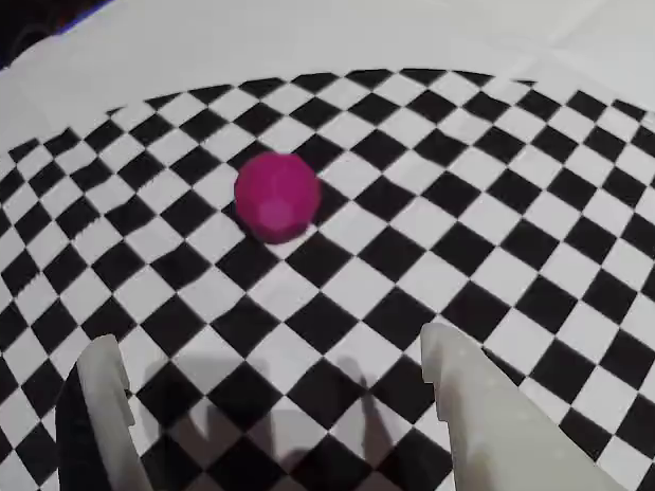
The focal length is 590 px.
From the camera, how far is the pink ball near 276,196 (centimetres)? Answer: It's roughly 20.9cm from the lens.
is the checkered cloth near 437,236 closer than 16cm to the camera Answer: no
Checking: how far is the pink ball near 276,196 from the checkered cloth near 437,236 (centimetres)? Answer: Straight line: 6.7cm.
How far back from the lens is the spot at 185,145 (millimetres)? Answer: It's 272mm away.
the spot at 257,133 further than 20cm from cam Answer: yes
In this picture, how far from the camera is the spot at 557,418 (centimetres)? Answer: Approximately 18.0cm.
